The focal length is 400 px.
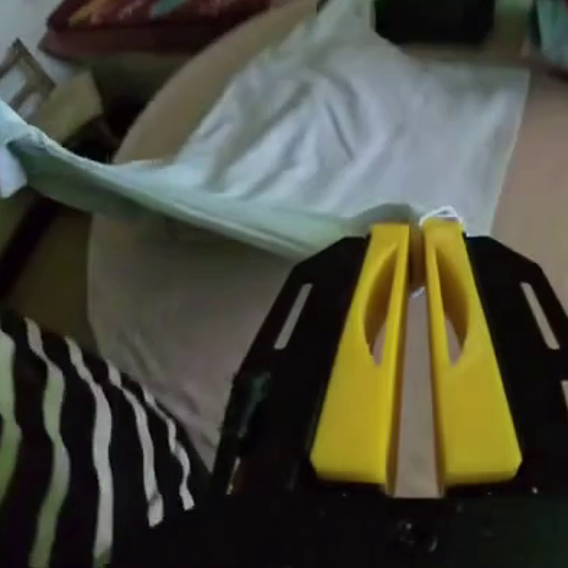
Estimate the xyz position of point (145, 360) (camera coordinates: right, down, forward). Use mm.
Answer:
(-177, 96, 512)

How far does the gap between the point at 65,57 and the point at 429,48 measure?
1.767m

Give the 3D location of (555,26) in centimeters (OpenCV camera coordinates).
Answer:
(32.1, -32.2, 35.6)

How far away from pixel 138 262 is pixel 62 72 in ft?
5.447

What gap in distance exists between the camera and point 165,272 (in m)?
0.551

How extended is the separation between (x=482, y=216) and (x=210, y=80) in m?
0.581

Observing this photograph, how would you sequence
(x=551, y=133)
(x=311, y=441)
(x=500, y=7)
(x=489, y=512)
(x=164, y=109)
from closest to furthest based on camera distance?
(x=489, y=512), (x=311, y=441), (x=551, y=133), (x=500, y=7), (x=164, y=109)

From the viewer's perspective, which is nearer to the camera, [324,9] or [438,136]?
[438,136]

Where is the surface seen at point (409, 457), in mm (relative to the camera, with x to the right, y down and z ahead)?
(105, 162, 345)

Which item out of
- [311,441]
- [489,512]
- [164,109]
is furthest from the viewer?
[164,109]

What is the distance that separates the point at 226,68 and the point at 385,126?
0.400m

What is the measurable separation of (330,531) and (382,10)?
71.9 cm

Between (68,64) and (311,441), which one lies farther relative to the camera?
(68,64)

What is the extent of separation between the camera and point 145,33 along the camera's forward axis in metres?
1.246

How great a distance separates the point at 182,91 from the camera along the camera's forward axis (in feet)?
2.440

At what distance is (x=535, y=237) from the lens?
14.68 inches

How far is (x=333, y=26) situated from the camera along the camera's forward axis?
0.600 meters

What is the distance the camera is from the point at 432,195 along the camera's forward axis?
43.4 centimetres

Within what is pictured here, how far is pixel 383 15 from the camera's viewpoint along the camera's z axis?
569 millimetres

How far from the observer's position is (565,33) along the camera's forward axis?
0.350 m

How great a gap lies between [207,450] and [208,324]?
143 mm

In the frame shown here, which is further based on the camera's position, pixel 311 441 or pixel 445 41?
pixel 445 41

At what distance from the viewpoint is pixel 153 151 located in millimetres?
687
